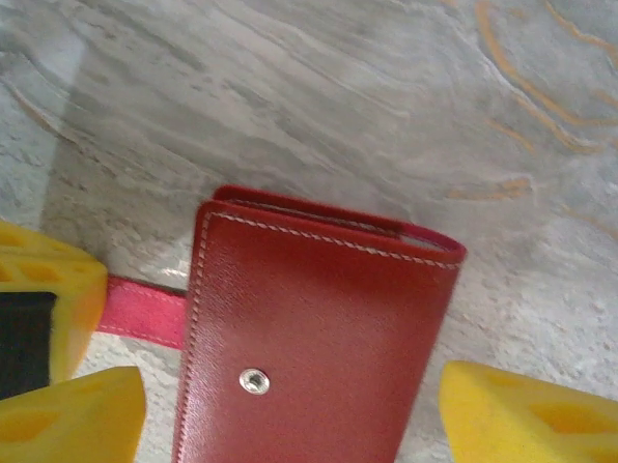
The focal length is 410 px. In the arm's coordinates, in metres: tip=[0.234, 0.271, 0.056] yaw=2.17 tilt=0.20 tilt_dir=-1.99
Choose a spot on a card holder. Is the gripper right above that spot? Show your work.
Card holder: pixel (317, 301)
Where the gripper would land: (300, 331)
Offset right in the image ≈ 0.005 m
Offset up in the image ≈ 0.010 m
Image right, in the arm's axes = (cos(yaw), sin(yaw)) = (cos(2.17), sin(2.17)) = (-0.564, 0.826)
Image up, in the arm's axes = (-sin(yaw), cos(yaw)) = (-0.826, -0.564)
Move = offset right × image right + offset up × image up = 0.005 × (-0.564, 0.826) + 0.010 × (-0.826, -0.564) = (-0.011, -0.002) m
New position = tip + move = (0.234, 0.271) + (-0.011, -0.002) = (0.223, 0.269) m
Length of the move = √((-0.011)² + (-0.002)²) = 0.011 m
Lined up (within 0.02 m)? 0.011 < 0.02, so yes
